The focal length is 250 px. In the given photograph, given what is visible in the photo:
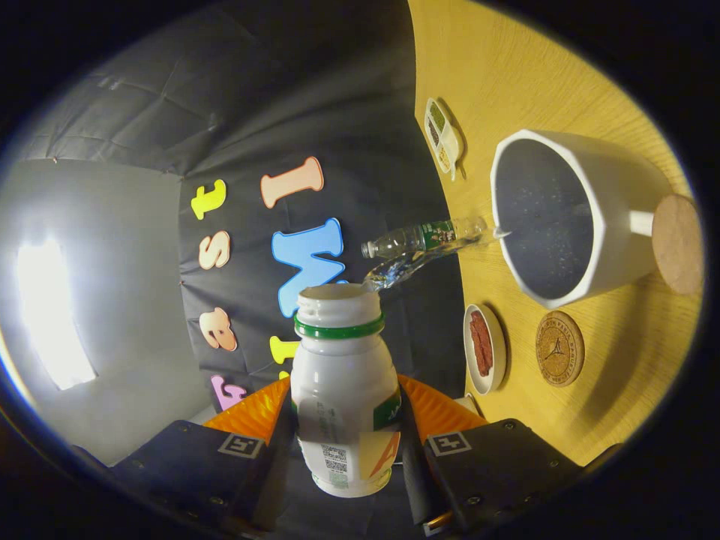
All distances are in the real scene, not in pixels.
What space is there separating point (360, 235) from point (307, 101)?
0.612 metres

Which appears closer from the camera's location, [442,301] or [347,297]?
[347,297]

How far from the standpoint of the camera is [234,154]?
0.869 m

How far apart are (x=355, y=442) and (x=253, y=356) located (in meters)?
1.009

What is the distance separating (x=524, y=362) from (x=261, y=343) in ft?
3.049

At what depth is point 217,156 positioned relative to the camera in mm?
874

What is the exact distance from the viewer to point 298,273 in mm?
867

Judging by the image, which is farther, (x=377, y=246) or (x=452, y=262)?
(x=452, y=262)

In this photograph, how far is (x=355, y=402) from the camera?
8.7cm

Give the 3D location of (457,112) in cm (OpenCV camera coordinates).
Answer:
(16.2, -29.8, 29.8)

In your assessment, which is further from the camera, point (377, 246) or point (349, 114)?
point (349, 114)

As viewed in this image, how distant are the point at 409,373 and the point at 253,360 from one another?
2.143 feet

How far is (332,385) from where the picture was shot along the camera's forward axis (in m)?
0.089

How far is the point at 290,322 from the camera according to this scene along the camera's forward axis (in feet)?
2.861

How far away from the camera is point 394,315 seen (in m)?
0.767

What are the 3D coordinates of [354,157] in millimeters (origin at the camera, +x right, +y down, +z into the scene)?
(-16, -471, 809)

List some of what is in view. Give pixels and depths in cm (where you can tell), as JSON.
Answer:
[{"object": "bottle", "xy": [344, 390], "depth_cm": 8.8}, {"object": "cup", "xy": [568, 217]}]

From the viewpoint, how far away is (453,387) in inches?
27.24
